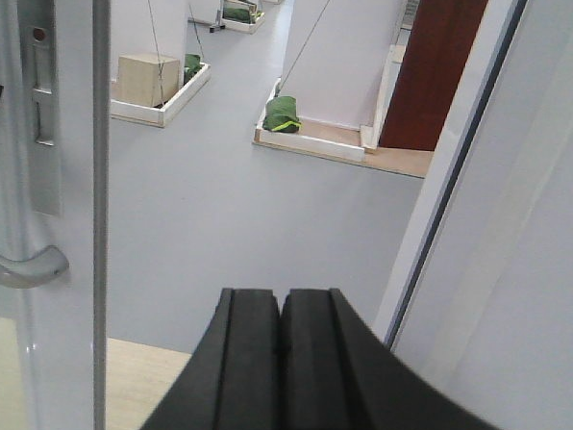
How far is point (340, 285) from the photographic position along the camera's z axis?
165.5 cm

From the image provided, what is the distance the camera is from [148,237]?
1.677 m

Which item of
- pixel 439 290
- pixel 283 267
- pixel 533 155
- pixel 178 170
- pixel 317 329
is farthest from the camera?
pixel 178 170

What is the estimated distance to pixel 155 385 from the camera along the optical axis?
1175 mm

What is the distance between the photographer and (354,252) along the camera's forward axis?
1.837 m

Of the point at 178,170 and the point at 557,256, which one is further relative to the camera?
the point at 178,170

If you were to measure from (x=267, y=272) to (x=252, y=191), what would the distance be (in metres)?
0.533

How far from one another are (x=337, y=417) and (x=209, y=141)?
2424 mm

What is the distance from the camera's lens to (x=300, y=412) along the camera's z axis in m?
0.076

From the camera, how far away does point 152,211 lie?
1.818 metres

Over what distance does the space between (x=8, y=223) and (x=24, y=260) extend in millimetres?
38

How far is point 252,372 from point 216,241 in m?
1.657

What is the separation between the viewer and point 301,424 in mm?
74

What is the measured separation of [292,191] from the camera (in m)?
2.132

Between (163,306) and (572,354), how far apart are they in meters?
1.178

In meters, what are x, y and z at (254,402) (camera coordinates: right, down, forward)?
(-0.005, 0.029, 0.077)

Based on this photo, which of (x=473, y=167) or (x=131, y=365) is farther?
(x=131, y=365)

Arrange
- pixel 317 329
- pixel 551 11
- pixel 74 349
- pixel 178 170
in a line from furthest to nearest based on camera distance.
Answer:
pixel 178 170 > pixel 74 349 > pixel 551 11 > pixel 317 329

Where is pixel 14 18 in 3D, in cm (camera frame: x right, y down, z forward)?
(-21.3, -15.4, 36.9)

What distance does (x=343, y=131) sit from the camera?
110.13 inches

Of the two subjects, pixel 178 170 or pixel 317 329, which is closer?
pixel 317 329

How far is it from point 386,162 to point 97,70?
7.662ft

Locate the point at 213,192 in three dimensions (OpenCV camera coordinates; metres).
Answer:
(-0.307, -0.094, 2.005)
